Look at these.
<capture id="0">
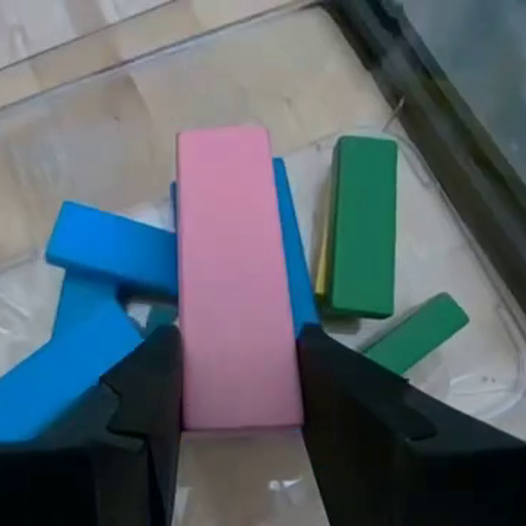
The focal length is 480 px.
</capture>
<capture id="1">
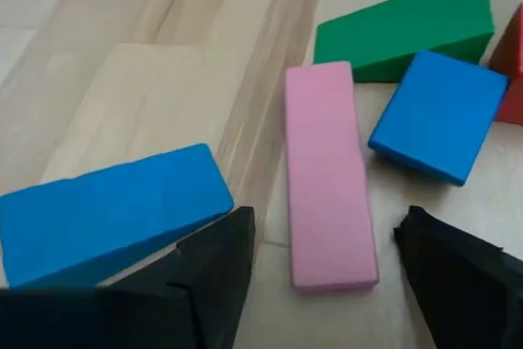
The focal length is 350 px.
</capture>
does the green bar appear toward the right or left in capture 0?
Right
